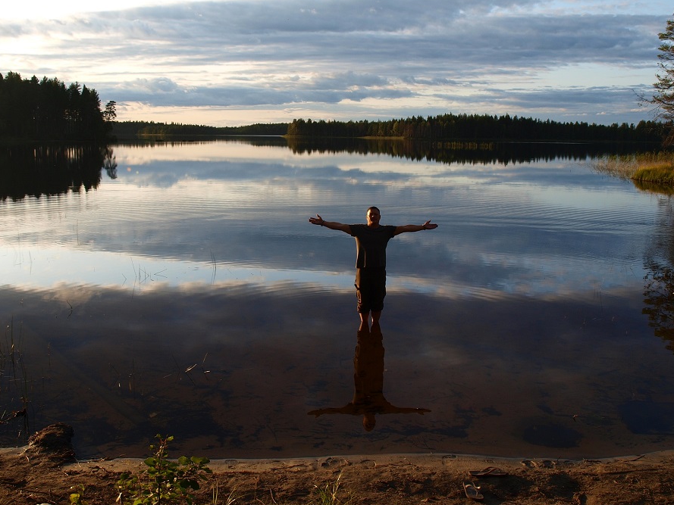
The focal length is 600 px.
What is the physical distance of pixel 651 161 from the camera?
57580 millimetres

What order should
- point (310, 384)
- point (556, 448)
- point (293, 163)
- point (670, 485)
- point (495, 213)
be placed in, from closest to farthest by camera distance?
1. point (670, 485)
2. point (556, 448)
3. point (310, 384)
4. point (495, 213)
5. point (293, 163)

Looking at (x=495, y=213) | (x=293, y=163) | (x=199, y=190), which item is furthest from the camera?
(x=293, y=163)

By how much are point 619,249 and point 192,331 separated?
1588 cm

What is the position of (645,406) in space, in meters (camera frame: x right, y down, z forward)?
(4.73, 2.35, 9.10)

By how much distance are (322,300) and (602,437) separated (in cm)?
751

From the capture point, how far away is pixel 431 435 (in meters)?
8.22

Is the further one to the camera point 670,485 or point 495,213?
point 495,213

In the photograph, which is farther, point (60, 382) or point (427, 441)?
point (60, 382)

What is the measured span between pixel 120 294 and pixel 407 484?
10.3 metres

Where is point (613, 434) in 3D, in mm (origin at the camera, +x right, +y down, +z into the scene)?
(3823, 2518, 8228)

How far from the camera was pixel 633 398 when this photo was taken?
9.35m

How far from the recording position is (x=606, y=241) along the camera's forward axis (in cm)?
2248

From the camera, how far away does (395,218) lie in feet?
90.0

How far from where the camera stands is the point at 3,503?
19.6ft

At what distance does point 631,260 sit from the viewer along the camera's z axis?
19231 mm

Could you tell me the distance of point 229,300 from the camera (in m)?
14.4

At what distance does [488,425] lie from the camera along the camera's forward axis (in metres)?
8.50

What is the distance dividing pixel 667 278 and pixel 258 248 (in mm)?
12653

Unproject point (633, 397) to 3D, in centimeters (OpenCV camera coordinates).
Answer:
(470, 229, 941)

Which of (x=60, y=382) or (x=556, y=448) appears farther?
(x=60, y=382)

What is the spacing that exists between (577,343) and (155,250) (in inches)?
545

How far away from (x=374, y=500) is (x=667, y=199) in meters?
36.9
